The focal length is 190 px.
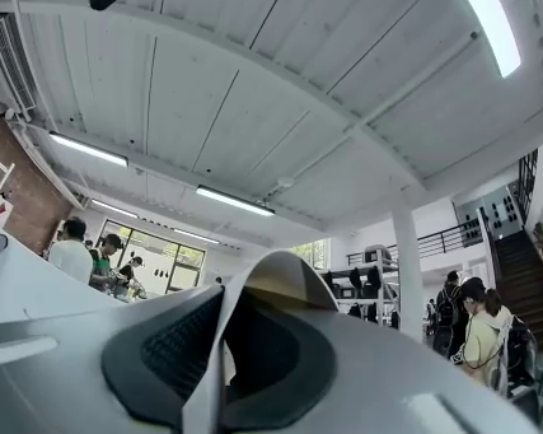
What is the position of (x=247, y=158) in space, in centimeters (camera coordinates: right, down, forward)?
(-28.6, -72.6, 229.8)

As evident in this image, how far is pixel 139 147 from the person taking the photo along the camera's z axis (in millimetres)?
2125

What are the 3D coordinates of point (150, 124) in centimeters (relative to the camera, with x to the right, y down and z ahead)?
(-137.5, -107.9, 177.6)

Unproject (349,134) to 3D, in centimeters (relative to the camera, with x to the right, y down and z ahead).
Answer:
(70.6, -70.4, 159.7)

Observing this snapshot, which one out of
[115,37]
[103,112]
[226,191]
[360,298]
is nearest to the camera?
[115,37]

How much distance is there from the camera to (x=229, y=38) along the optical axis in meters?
1.02

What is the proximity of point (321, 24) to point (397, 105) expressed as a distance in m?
0.98

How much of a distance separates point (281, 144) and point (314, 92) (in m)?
0.77

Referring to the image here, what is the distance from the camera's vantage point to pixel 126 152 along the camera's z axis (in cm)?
213.1

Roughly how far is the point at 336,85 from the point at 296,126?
0.55 m

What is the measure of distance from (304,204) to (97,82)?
334.1 cm

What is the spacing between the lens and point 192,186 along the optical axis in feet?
8.51

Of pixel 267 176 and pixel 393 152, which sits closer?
pixel 393 152

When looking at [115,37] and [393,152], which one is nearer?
[115,37]

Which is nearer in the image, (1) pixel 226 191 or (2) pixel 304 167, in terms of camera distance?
(2) pixel 304 167

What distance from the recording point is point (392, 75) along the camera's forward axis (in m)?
1.23

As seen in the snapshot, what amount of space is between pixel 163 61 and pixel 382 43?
5.705ft

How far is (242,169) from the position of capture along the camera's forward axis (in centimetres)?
251.1

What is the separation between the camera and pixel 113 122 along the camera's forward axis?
170.4cm

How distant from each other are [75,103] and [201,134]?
1753 mm

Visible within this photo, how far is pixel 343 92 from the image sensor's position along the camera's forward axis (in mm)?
1419

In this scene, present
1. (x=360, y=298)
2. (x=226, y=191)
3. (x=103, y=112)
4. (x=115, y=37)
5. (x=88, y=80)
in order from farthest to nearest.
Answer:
(x=226, y=191) > (x=360, y=298) > (x=103, y=112) > (x=88, y=80) > (x=115, y=37)

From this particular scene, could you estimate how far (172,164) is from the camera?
8.127ft
